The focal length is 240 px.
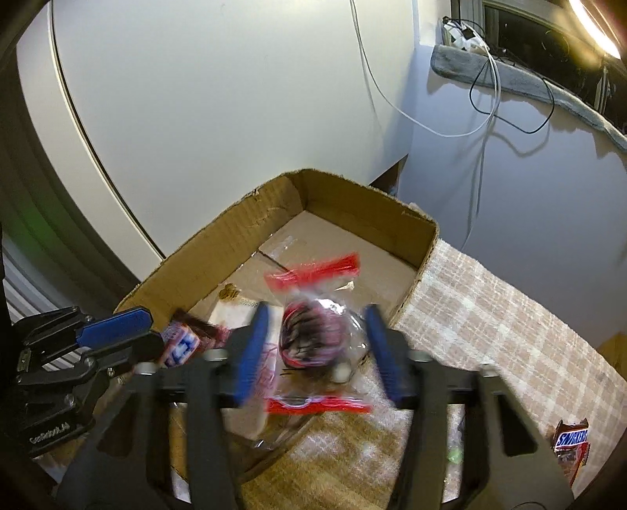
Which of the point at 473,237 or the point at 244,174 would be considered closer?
the point at 244,174

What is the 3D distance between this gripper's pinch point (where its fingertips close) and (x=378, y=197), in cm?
12.8

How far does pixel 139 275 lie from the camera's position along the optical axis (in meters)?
0.223

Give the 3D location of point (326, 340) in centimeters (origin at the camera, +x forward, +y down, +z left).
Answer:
(11.6, 4.7, -0.6)

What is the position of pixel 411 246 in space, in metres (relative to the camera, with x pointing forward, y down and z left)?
(0.212, -0.001, -0.089)

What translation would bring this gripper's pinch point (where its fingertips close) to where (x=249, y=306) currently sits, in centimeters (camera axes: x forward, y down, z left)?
(4.6, 0.8, 5.1)

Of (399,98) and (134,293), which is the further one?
(399,98)

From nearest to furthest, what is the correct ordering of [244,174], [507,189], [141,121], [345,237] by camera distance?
[141,121] < [345,237] < [244,174] < [507,189]

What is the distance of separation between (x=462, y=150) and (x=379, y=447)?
614 millimetres

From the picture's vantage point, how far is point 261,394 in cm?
12.5

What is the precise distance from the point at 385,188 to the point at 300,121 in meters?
0.454

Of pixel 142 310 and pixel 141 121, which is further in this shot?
pixel 141 121

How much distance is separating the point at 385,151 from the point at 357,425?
0.529 metres

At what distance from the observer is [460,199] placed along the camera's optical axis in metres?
0.570

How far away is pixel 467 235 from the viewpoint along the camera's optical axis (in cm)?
61.3

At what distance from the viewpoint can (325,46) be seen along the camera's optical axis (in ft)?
0.823

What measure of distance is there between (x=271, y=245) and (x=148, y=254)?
0.145m

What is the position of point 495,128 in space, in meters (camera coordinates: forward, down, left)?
(0.379, -0.267, -0.405)

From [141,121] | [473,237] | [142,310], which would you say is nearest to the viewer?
[142,310]

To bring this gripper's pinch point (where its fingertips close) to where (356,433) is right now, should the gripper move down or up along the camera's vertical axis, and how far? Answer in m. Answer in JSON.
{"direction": "down", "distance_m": 0.101}

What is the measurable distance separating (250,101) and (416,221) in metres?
0.220

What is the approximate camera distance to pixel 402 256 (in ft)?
0.750

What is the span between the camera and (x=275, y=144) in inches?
11.67

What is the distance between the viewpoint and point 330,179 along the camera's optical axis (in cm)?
23.8

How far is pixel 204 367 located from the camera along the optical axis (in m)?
0.068

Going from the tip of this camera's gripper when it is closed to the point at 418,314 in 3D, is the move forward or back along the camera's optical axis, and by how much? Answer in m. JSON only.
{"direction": "forward", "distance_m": 0.065}

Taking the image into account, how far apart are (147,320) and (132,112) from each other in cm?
18.1
